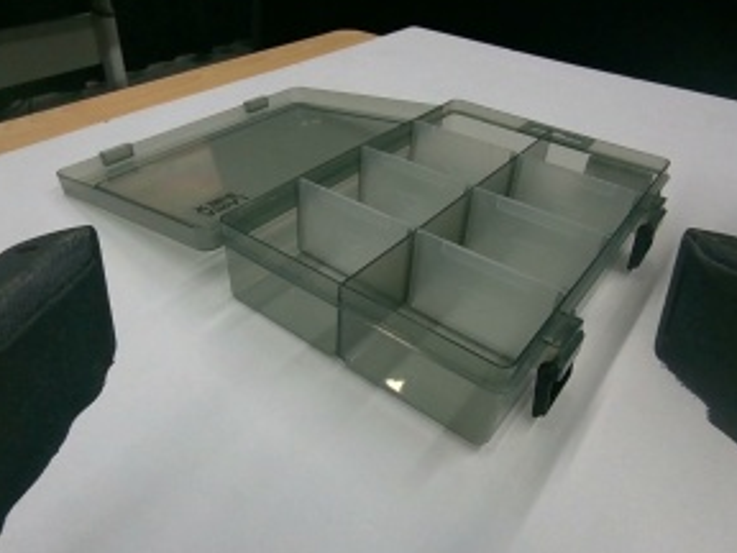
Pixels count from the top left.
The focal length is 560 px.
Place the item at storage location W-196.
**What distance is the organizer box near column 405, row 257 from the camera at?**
0.226 m

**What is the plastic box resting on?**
A white table covering

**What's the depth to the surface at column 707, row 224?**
0.332 m

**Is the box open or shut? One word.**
Open

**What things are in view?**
A clear grey plastic box with dividers and black latches sits on a white-covered table, between two dark gripper fingers.

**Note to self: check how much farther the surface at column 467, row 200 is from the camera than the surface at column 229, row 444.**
0.068 m

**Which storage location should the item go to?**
The item should go to storage location W-196.

